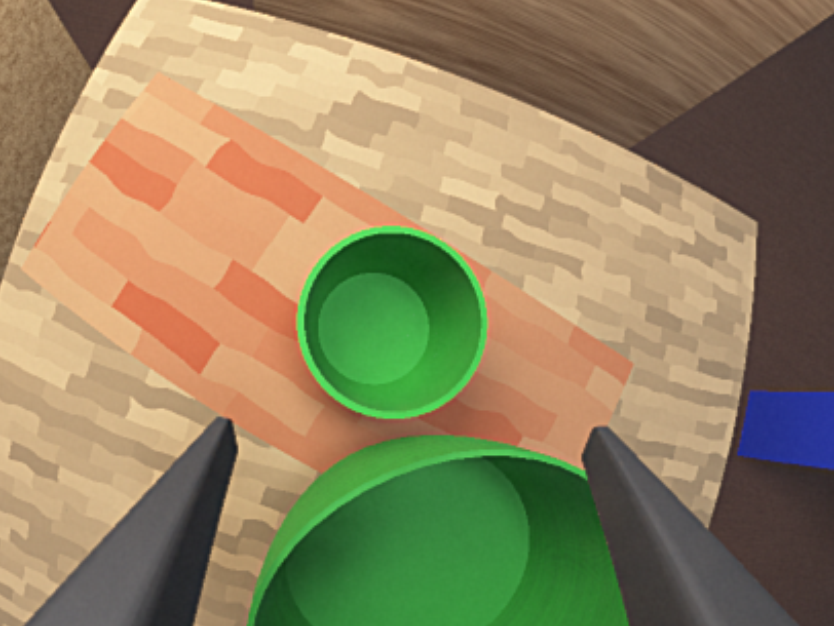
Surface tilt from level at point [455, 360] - 86 degrees
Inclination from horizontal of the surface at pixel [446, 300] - 82 degrees
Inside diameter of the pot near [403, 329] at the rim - 11 cm
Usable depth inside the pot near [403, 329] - 9 cm
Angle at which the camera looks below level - 76 degrees
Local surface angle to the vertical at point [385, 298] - 90 degrees
